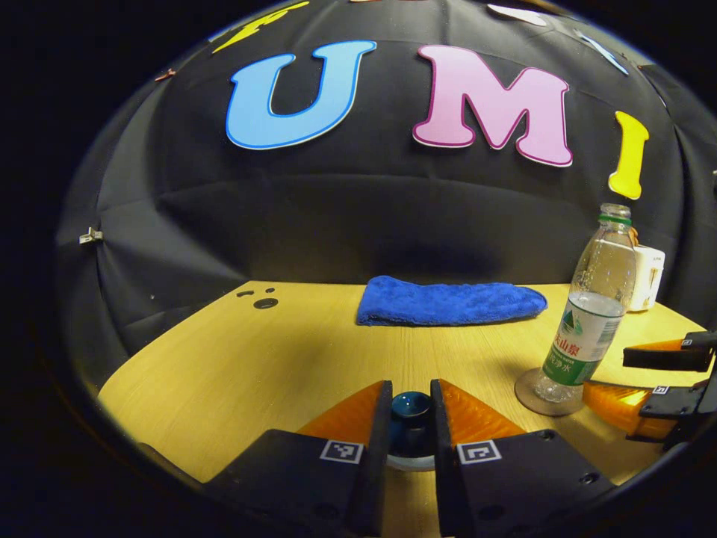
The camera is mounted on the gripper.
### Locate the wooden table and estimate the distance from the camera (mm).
(242, 359), 298 mm

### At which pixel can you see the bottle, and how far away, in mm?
(592, 314), 115 mm

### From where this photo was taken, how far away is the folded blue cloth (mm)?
430

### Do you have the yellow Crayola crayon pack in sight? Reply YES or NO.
NO

